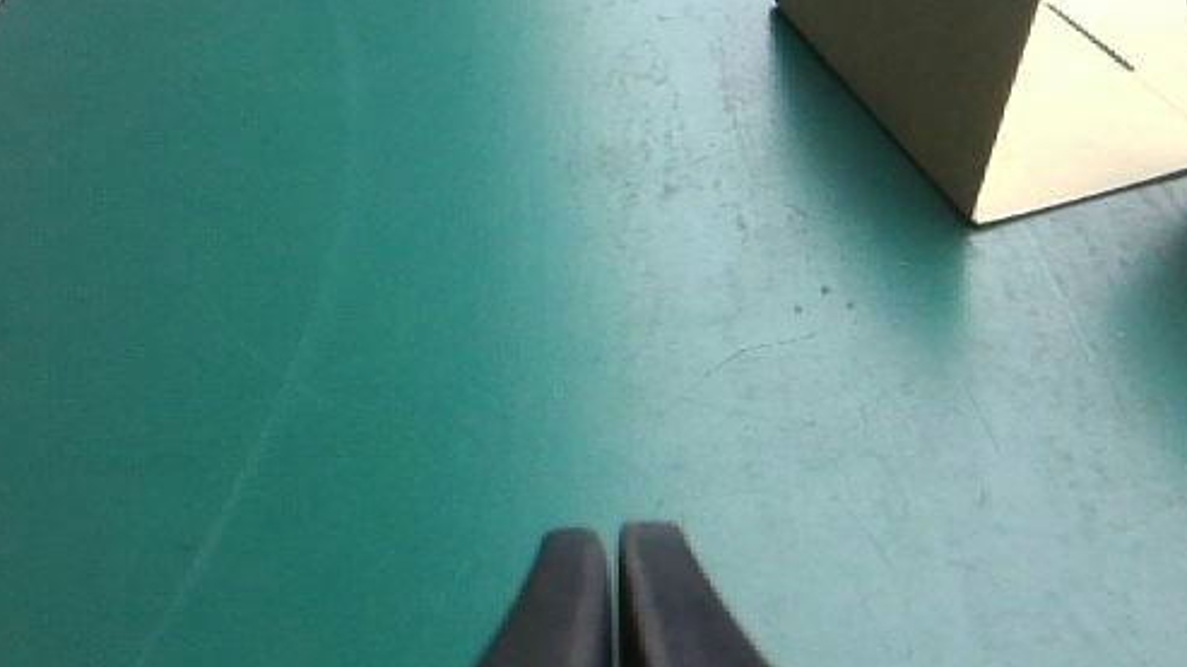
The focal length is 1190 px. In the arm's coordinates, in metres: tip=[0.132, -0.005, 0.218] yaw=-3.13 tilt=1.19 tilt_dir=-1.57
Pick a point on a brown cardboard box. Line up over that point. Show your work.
Brown cardboard box: at (920, 25)
Spot straight below the gripper: below the image
Error right in the image ≈ 0.119 m
Error up in the image ≈ 0.305 m
Image right, in the arm's axes = (cos(yaw), sin(yaw)) = (cos(-3.13), sin(-3.13)) = (-1.000, -0.012)
Image up, in the arm's axes = (-sin(yaw), cos(yaw)) = (0.012, -1.000)
Move = error right × image right + error up × image up = 0.119 × (-1.000, -0.012) + 0.305 × (0.012, -1.000) = (-0.115, -0.306) m
New position = tip + move = (0.132, -0.005) + (-0.115, -0.306) = (0.017, -0.311) m
Length of the move = √((-0.115)² + (-0.306)²) = 0.327 m
Lined up before moving (within 0.02 m)? 0.327 ≥ 0.02, so no
